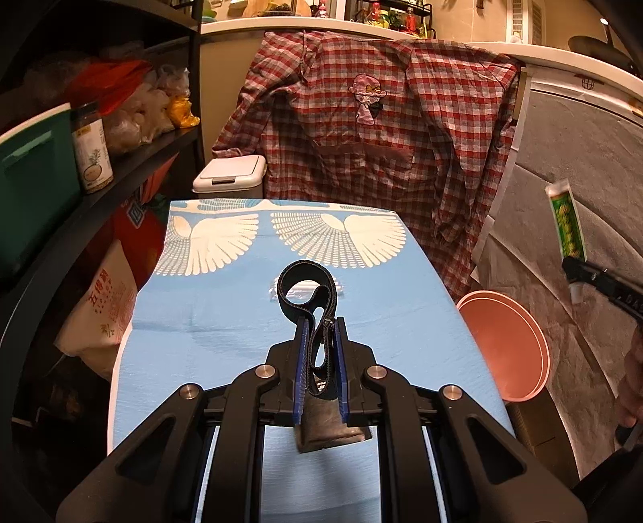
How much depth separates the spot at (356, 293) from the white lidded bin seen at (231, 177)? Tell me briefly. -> Roughly 0.238 m.
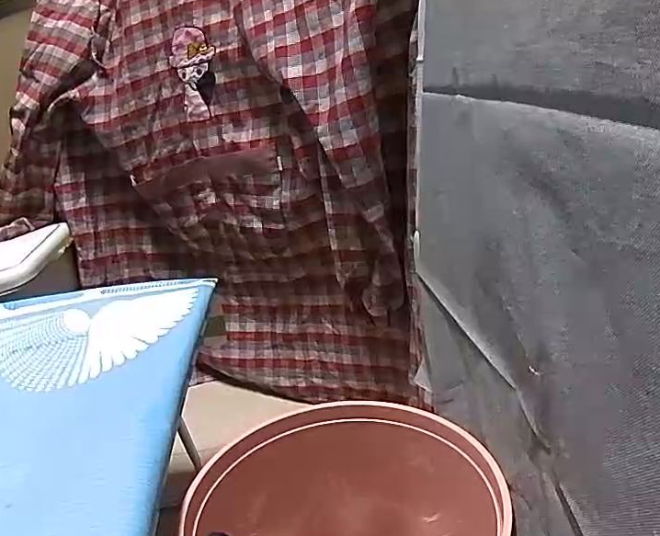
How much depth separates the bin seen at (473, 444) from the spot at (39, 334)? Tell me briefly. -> Roughly 0.197 m.
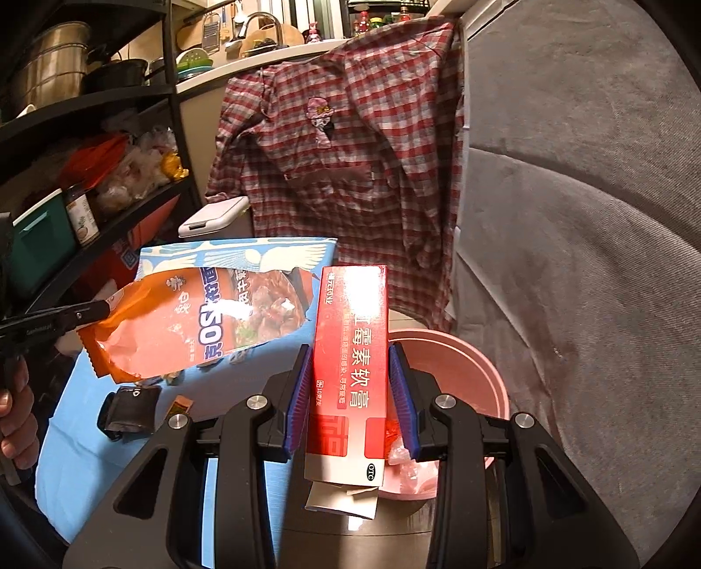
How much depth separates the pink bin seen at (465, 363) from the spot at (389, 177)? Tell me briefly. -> Roughly 0.173 m.
